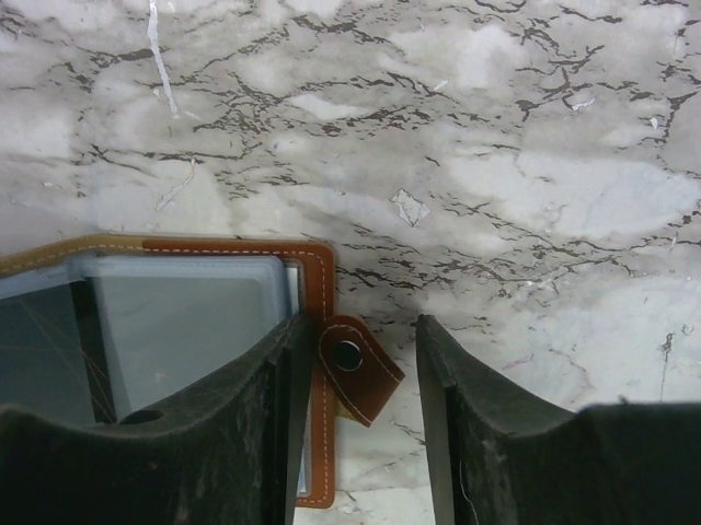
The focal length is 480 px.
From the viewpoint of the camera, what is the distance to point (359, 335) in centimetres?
15.3

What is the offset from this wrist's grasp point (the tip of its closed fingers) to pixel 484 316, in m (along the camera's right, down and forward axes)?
(0.040, -0.002, 0.003)

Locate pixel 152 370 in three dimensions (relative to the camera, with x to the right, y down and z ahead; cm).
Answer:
(-6.9, 3.8, 17.0)

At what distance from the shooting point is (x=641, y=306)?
0.147 m

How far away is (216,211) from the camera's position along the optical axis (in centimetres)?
14.6

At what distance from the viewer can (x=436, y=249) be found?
14.5 cm

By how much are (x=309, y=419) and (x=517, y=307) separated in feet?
0.270

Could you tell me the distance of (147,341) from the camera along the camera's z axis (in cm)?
16.6

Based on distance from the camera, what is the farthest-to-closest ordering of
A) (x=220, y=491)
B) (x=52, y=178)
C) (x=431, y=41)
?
(x=52, y=178), (x=431, y=41), (x=220, y=491)

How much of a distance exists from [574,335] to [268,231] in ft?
0.343

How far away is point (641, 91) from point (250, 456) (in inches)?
5.22

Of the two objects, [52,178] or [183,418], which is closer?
[183,418]

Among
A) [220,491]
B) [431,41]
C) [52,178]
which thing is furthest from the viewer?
[52,178]

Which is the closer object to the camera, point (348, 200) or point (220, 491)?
point (220, 491)

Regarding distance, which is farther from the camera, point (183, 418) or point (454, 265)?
point (454, 265)

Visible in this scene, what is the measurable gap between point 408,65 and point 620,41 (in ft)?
0.186

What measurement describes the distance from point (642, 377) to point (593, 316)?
0.104ft

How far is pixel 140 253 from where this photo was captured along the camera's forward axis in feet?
0.500

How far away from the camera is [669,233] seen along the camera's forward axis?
0.138 metres

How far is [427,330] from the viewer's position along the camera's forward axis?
0.126 metres

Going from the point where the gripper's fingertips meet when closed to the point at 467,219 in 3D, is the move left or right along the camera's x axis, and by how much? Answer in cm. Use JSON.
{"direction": "right", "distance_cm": 3.1}

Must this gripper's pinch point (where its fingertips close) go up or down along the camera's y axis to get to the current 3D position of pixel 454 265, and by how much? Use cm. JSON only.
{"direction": "up", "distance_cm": 1.9}

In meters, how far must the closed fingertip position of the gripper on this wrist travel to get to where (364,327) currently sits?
0.006

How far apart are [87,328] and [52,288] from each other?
0.017 meters

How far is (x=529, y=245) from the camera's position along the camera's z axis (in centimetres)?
14.2

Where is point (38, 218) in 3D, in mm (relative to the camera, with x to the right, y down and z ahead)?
(-95, -14, 150)

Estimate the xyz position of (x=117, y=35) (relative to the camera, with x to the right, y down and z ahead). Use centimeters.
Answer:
(-6.2, -6.1, 13.0)
